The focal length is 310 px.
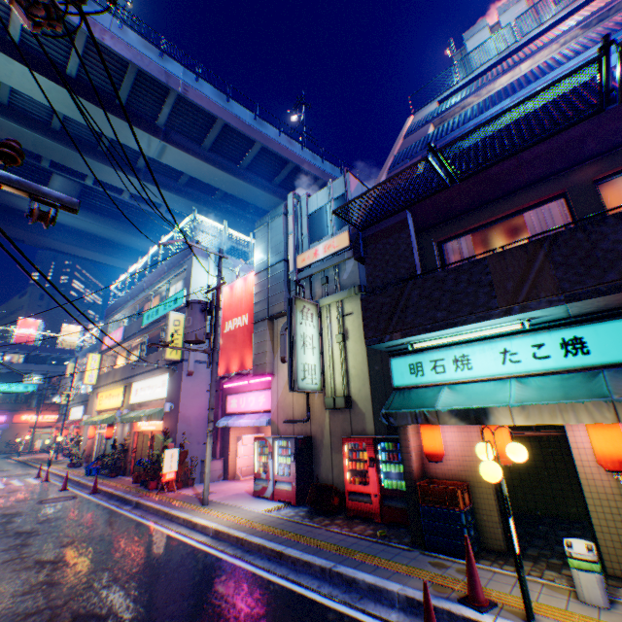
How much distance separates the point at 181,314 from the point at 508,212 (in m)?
15.1

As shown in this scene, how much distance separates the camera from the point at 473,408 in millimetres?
5742

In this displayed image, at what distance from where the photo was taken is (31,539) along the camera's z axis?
862cm

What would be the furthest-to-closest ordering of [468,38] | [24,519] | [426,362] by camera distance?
[468,38], [24,519], [426,362]

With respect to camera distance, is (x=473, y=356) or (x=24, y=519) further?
(x=24, y=519)

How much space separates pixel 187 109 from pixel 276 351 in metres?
20.8

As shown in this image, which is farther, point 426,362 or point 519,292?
point 426,362

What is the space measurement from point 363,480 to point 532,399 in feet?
17.3

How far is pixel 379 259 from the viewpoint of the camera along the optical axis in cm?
768

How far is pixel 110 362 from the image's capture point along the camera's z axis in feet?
84.9

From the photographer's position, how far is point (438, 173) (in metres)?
6.29

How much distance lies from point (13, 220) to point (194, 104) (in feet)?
92.8

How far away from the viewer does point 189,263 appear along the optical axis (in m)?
18.0

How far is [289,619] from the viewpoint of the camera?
4.70 metres

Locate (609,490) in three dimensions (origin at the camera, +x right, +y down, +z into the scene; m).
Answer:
(5.16, 3.09, 5.37)

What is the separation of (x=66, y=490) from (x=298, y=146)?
30077 millimetres

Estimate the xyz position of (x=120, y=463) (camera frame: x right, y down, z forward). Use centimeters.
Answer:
(-1091, 869, 1777)

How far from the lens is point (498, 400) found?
18.8 ft

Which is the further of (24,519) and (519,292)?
(24,519)

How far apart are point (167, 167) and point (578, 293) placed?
104 feet

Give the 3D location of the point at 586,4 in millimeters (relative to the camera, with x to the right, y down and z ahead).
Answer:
(10091, -11230, 11391)

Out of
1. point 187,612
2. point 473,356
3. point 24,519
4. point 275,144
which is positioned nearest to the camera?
point 187,612

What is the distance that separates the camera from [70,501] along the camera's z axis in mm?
13109
